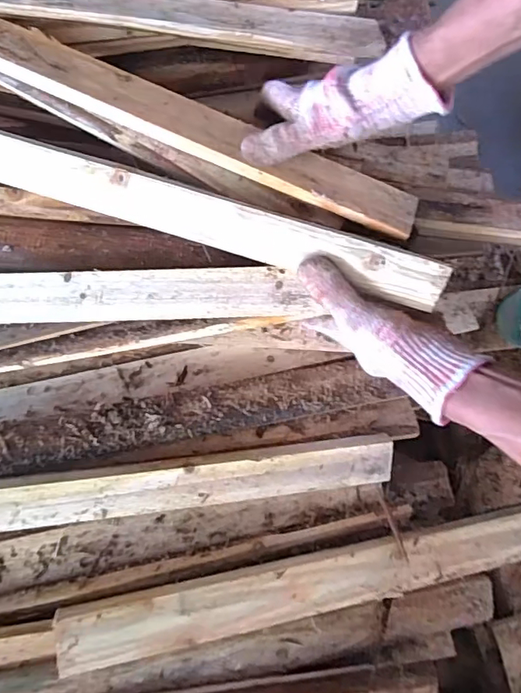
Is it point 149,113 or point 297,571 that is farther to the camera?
point 297,571

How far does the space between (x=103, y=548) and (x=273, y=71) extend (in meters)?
0.481

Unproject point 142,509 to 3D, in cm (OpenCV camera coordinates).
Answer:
(-9.9, 13.1, 45.0)

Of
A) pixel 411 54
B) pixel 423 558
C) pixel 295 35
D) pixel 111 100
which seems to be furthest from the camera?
pixel 423 558

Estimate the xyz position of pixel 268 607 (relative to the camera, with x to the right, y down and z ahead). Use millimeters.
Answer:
(5, 202, 447)

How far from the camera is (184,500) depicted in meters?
0.456

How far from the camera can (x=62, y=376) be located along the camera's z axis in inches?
18.88

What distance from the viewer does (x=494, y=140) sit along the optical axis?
3.911 ft

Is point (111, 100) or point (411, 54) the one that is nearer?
point (411, 54)

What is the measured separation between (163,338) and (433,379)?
8.54 inches

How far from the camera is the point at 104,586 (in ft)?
1.449

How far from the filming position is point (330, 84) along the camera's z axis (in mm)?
364

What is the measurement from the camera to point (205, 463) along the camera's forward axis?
0.449 m

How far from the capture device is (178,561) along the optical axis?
0.460m

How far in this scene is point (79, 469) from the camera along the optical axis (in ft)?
1.444

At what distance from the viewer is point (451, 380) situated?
1.201 feet

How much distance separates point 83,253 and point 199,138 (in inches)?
5.58

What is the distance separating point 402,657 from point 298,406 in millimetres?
233

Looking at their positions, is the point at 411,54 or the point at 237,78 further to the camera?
the point at 237,78

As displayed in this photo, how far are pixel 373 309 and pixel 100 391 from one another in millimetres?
257

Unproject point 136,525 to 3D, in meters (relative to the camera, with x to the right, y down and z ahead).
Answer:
(-0.107, 0.149, 0.465)

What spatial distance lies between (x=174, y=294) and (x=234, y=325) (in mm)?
61

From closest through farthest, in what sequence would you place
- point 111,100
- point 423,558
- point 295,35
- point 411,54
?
point 411,54 → point 111,100 → point 295,35 → point 423,558
